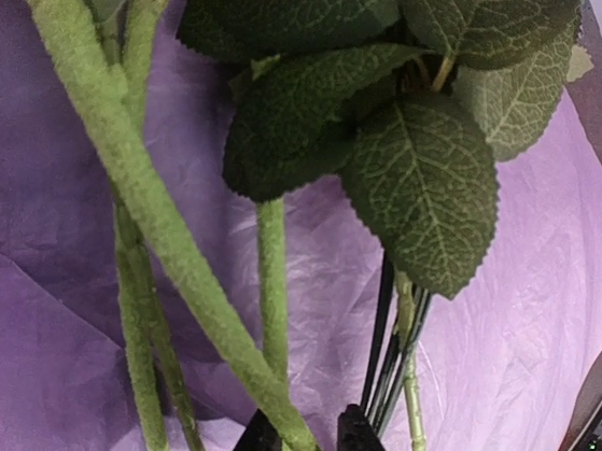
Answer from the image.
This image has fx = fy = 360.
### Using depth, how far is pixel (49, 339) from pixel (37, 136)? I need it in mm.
54 millimeters.

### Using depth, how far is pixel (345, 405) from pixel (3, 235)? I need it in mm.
125 millimeters.

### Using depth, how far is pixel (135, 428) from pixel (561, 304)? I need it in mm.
242 millimeters.

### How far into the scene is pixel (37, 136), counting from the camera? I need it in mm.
78 millimeters.

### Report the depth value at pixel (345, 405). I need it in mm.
123 millimeters.

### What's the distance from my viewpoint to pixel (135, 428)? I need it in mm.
86 millimeters.

